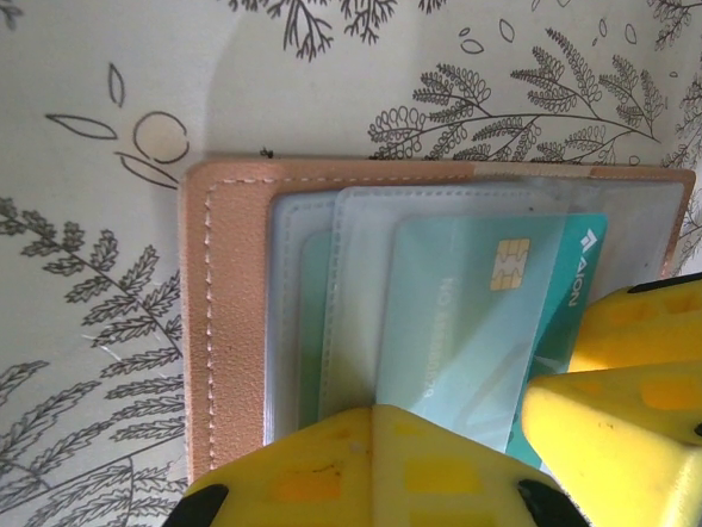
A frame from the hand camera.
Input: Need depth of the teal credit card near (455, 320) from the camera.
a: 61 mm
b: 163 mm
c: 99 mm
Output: c
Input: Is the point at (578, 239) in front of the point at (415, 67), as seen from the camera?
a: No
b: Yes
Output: a
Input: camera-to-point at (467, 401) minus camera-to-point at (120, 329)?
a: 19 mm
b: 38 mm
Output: b
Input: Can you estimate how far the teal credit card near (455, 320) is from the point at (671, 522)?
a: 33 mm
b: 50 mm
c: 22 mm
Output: b
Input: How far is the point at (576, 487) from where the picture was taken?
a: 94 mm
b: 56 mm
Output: a
